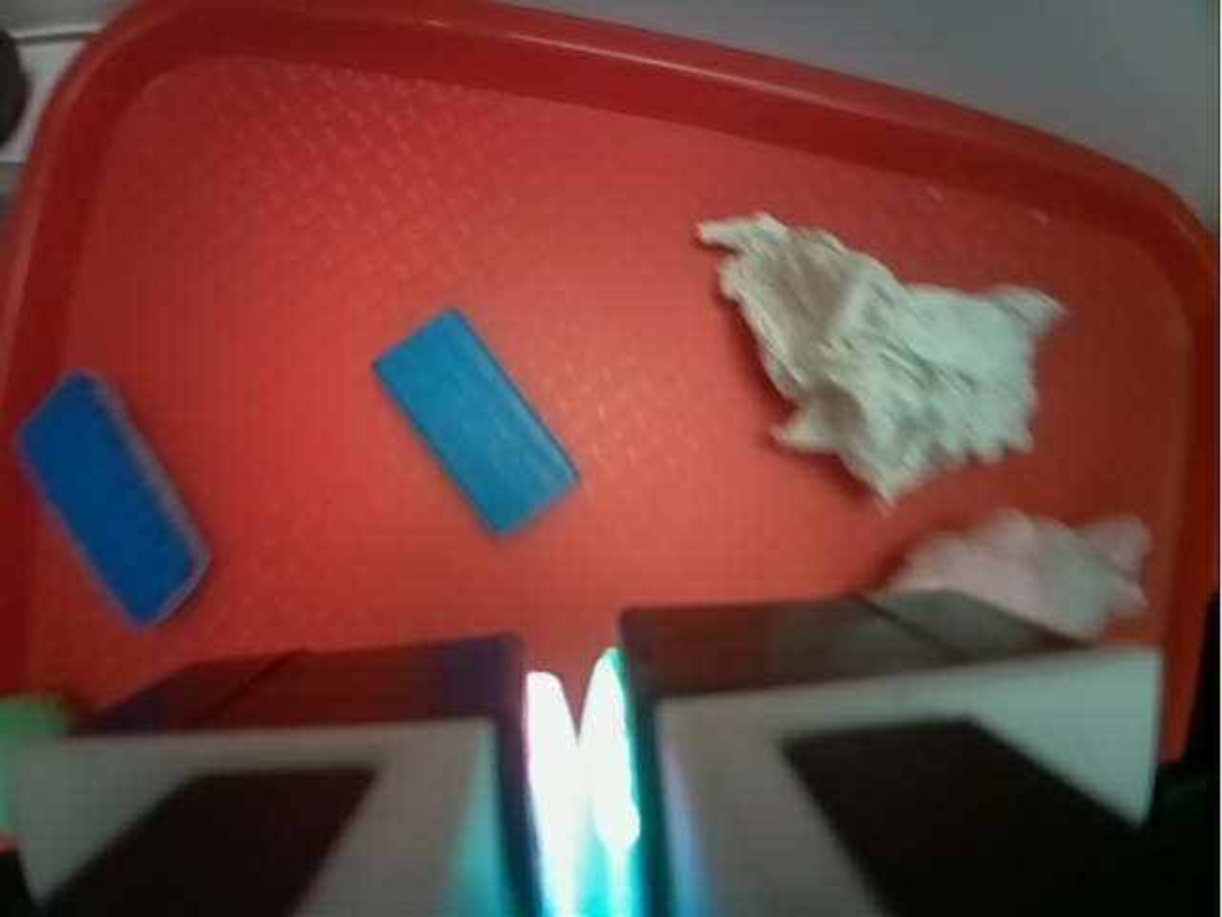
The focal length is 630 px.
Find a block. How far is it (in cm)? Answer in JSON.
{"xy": [474, 423], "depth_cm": 17.6}
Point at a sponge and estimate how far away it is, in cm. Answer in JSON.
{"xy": [113, 497], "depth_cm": 16.6}
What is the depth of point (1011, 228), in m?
0.20
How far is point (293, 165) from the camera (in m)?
0.18
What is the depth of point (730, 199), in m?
0.19
